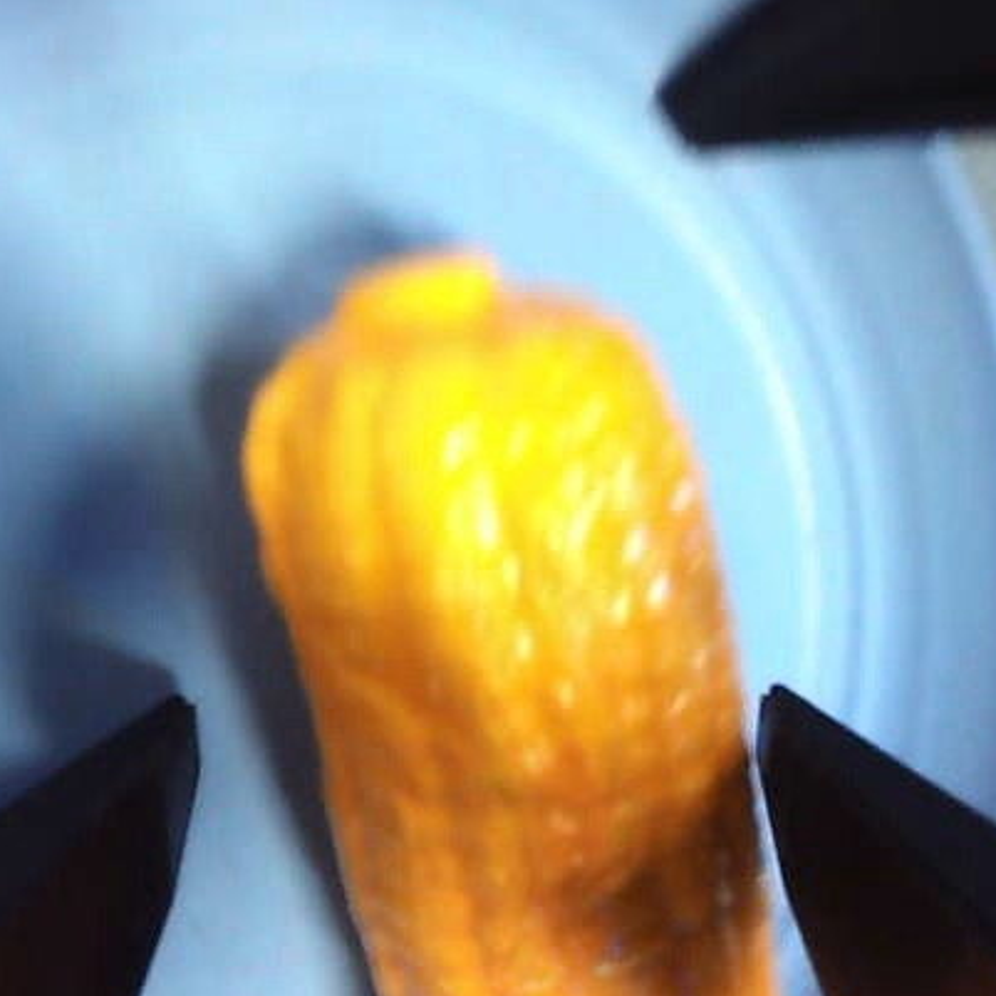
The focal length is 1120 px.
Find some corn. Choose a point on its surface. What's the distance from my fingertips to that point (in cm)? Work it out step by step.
Where the fingertips would meet: pixel (491, 722), depth ≈ 12.3 cm
Corn: pixel (511, 650), depth ≈ 10.6 cm
Forward = object depth − fingertip depth = 10.6 − 12.3 = -1.7 cm
Right of the fingertips ≈ 0.2 cm
Down from the fingertips ≈ -1.1 cm
Total distance = √(forward² + right² + down²) = √((-1.7)² + 0.2² + (-1.1)²) = 2.0 cm
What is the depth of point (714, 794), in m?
0.12
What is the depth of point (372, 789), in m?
0.12
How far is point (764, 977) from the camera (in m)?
0.12
